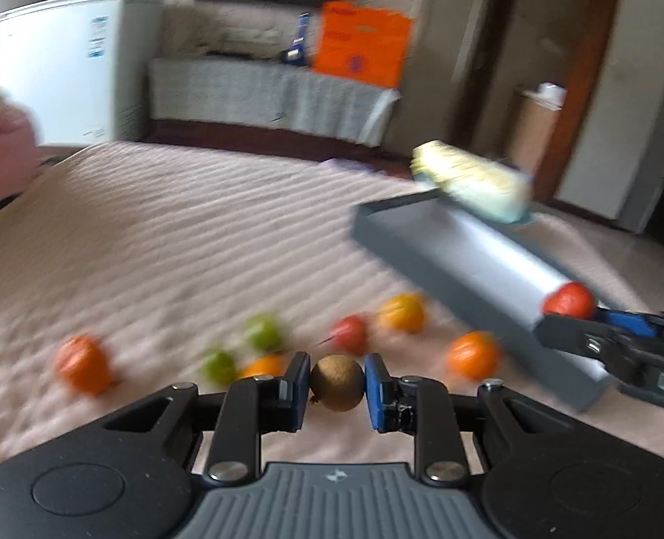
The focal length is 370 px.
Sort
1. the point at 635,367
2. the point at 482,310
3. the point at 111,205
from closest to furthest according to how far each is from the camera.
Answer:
the point at 635,367 → the point at 482,310 → the point at 111,205

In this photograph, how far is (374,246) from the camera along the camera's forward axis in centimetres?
38.0

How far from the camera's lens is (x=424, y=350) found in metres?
0.290

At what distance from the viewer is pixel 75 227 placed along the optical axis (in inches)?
12.70

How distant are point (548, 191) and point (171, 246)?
2831 mm

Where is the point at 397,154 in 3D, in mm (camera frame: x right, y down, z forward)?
(415, -732, 2231)

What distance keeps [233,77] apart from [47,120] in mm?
1023

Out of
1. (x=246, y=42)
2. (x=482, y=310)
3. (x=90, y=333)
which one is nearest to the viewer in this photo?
(x=90, y=333)

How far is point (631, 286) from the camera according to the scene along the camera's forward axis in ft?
5.763

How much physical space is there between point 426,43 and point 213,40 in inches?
49.36

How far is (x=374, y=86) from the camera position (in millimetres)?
1610

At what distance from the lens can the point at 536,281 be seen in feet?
1.363

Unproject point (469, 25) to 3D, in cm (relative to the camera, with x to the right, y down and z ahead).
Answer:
(81.5, -147.0, 173.9)

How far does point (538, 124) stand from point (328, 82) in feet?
7.259

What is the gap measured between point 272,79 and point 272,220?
1467mm

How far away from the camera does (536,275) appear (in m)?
0.414

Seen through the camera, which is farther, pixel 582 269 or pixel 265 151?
pixel 265 151

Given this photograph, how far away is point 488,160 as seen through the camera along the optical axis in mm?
3148

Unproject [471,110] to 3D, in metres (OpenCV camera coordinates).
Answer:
(1.367, -1.569, 3.199)

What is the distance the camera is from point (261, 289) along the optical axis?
12.30 inches

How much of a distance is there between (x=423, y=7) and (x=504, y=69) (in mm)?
1760

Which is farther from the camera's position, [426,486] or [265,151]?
[265,151]

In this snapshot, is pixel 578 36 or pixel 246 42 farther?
pixel 578 36
